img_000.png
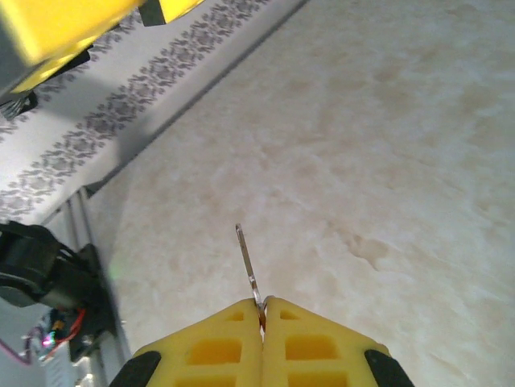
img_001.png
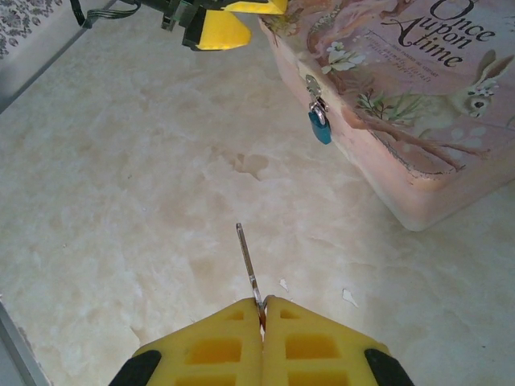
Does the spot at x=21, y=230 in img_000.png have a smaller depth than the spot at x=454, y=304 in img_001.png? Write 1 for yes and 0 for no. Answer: 0
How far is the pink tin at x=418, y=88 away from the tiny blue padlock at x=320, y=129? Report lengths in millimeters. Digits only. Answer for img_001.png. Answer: 88
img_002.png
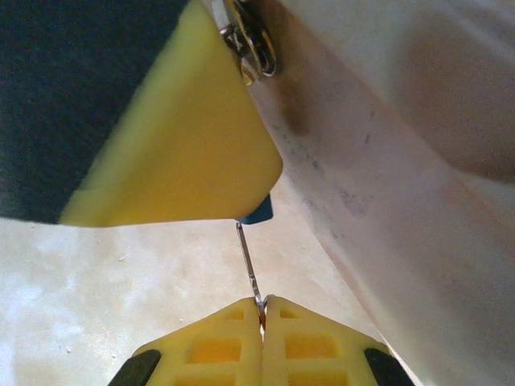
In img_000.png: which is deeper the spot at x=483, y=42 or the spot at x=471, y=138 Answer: spot at x=483, y=42
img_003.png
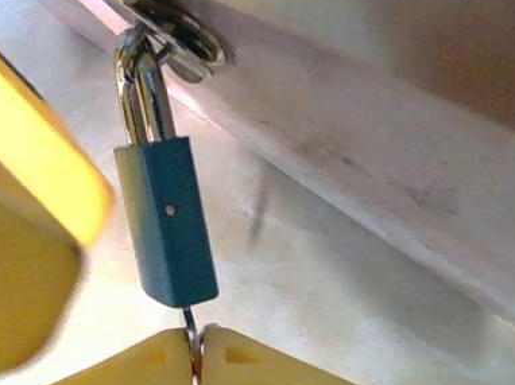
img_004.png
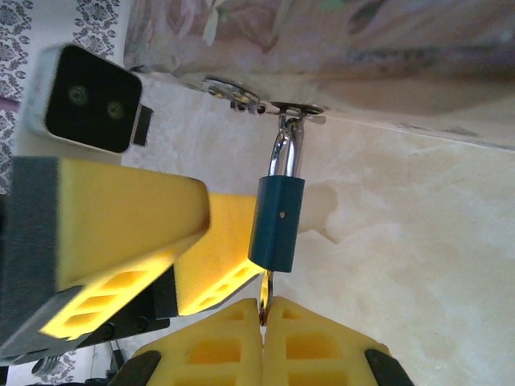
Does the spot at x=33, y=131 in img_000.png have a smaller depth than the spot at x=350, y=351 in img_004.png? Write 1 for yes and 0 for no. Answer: 0
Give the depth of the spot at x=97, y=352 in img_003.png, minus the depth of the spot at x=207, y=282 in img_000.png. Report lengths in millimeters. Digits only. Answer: -269
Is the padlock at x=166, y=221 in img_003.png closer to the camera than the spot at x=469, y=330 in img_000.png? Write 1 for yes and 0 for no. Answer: 1
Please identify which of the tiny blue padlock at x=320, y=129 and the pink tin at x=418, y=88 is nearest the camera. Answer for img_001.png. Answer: pink tin
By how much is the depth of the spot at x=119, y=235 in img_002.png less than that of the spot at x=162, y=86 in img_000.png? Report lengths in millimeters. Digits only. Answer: 555
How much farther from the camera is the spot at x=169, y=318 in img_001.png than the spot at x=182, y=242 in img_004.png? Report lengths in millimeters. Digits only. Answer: 199
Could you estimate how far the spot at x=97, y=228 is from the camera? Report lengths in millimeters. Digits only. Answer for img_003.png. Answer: 107
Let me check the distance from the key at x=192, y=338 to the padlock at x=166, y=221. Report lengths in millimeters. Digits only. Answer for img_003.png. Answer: 20
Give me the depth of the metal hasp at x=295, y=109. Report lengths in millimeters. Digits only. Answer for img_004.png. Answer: 85
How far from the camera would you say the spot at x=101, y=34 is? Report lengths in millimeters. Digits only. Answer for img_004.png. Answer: 606
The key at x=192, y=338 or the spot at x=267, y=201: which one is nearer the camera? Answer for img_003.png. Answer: key at x=192, y=338
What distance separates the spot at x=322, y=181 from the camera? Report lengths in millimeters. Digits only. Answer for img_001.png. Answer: 294
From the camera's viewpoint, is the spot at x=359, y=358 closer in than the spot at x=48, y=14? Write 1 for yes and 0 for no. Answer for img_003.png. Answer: 1
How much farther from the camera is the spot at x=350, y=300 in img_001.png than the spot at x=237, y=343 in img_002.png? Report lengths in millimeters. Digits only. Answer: 171
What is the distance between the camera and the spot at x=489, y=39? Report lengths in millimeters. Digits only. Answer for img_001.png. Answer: 206
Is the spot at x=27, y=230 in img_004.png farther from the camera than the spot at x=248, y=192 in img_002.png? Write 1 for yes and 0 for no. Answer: 1
